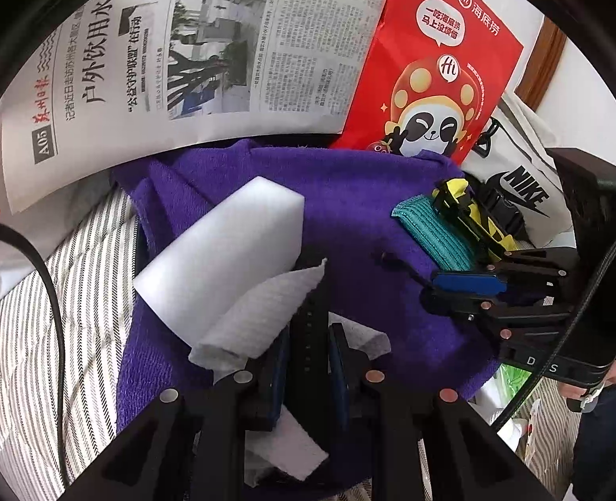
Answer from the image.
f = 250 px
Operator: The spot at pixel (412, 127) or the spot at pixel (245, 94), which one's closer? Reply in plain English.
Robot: The spot at pixel (245, 94), it seems.
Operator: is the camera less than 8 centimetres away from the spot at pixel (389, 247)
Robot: no
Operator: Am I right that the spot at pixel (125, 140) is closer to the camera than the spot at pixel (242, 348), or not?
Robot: no
